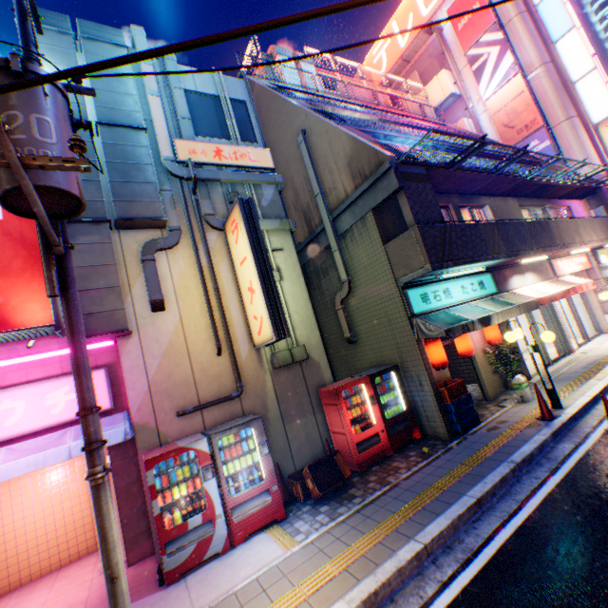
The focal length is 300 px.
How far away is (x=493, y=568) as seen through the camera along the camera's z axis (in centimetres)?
394

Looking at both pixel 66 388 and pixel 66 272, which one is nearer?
pixel 66 272

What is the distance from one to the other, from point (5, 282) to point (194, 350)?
368 centimetres

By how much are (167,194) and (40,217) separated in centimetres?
498

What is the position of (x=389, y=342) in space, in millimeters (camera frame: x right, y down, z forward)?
(2535, 1147, 9062)

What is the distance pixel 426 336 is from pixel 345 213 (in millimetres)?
4550

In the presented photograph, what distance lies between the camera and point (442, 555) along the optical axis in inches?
172

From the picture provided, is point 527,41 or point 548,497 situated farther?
point 527,41

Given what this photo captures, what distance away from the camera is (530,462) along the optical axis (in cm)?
603

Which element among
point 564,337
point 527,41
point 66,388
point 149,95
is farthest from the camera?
point 527,41

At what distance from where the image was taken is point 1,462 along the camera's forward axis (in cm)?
523

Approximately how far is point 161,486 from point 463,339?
8.52m

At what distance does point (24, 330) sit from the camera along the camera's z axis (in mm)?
5691

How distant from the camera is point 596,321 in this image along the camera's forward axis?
49.4 ft

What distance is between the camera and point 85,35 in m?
7.57

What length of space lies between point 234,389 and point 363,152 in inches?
291

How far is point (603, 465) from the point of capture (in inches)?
210

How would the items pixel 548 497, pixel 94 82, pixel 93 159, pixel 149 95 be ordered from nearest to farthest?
pixel 548 497 → pixel 93 159 → pixel 94 82 → pixel 149 95

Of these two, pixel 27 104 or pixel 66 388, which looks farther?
pixel 66 388

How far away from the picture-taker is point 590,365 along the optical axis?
10.5 m

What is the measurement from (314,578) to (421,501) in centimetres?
229

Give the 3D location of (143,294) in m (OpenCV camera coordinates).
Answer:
(-3.69, -0.21, 7.01)

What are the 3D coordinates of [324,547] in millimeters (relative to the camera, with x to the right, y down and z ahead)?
(334, 3980, 4965)
